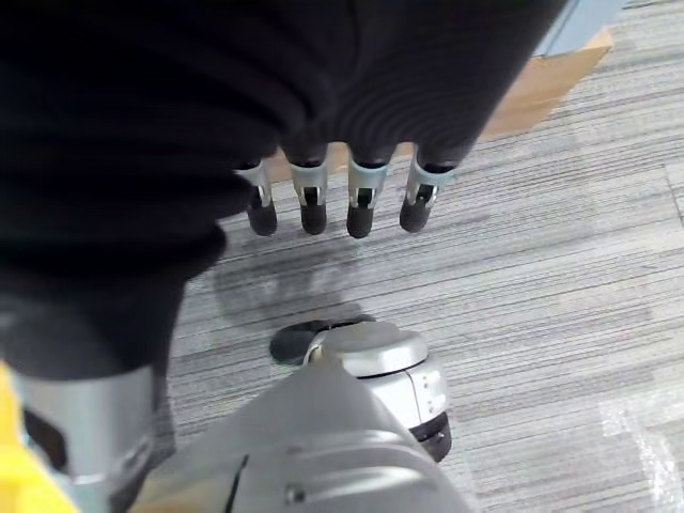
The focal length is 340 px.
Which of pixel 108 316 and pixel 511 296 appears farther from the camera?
pixel 511 296

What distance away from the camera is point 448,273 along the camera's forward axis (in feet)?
1.839

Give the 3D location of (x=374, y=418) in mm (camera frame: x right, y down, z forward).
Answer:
(25, 73, 169)

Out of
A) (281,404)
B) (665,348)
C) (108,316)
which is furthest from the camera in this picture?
(665,348)

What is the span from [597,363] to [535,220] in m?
0.252

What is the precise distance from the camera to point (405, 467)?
125 mm

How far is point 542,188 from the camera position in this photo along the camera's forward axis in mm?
556

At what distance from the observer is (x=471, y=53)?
0.209ft

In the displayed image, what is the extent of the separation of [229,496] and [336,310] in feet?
1.521

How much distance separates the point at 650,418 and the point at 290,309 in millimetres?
606

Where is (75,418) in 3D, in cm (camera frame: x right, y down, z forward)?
(-4.7, 2.8, 6.5)

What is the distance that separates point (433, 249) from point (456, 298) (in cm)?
9.0

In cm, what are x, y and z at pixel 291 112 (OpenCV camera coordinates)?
(-0.6, -3.0, 6.4)

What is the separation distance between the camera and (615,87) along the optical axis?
55.2cm

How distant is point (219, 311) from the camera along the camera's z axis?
577 mm

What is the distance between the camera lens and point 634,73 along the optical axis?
0.550m

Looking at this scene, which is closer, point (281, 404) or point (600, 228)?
point (281, 404)

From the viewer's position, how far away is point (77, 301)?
0.169 ft

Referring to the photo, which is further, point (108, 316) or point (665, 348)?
point (665, 348)

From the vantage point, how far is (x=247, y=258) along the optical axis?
57.9 centimetres

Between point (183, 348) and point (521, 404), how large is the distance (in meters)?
0.567

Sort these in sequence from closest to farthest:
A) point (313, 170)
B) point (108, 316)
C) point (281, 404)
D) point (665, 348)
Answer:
1. point (108, 316)
2. point (281, 404)
3. point (313, 170)
4. point (665, 348)

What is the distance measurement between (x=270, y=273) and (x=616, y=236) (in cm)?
56.8
